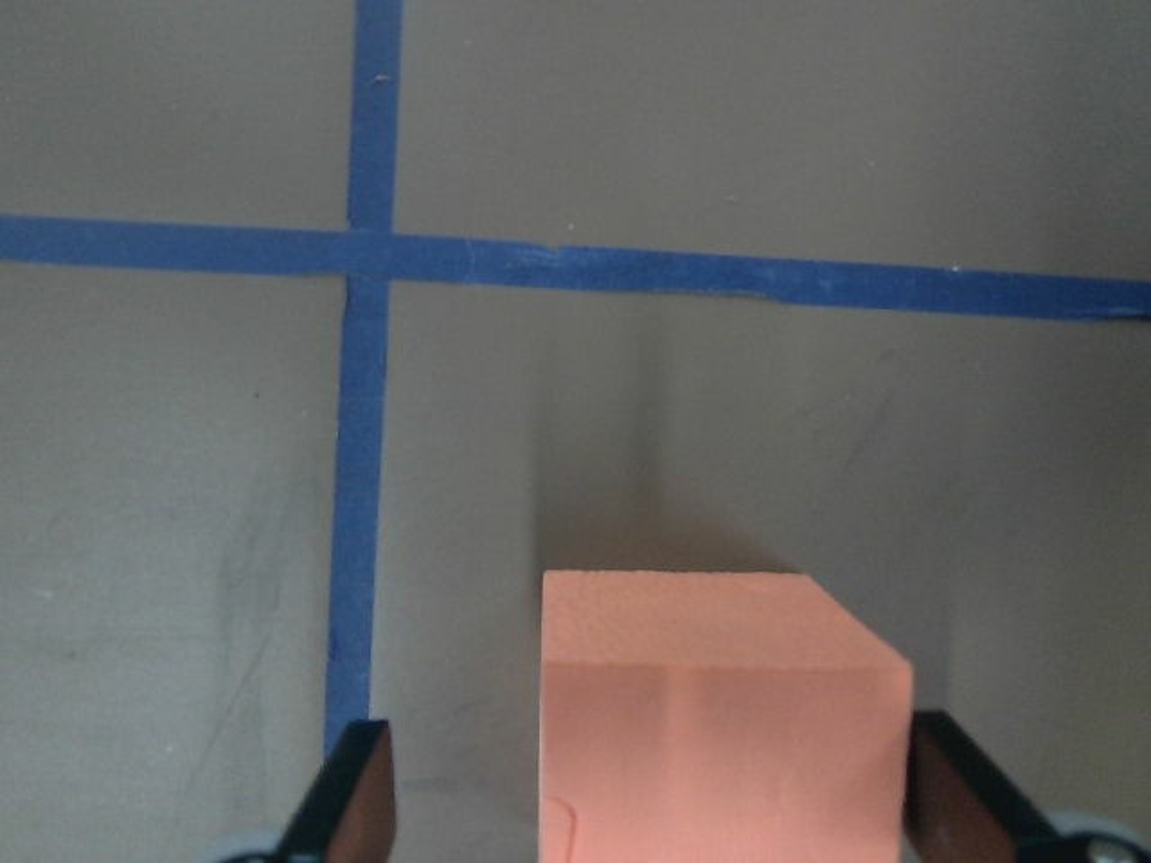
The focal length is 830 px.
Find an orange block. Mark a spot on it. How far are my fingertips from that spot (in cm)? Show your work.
Where the fingertips would meet: at (642, 738), depth: about 16.0 cm
Orange block: at (725, 718), depth: about 13.1 cm
Ahead = object depth - fingertip depth = 13.1 - 16.0 = -2.9 cm
Right of the fingertips: about 1.1 cm
Down from the fingertips: about -1.4 cm
Total distance = sqrt(ahead^2 + right^2 + down^2) = sqrt((-2.9)^2 + 1.1^2 + (-1.4)^2) = 3.4 cm
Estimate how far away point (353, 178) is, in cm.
17.8
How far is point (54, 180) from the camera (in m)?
0.177
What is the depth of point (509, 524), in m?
0.186
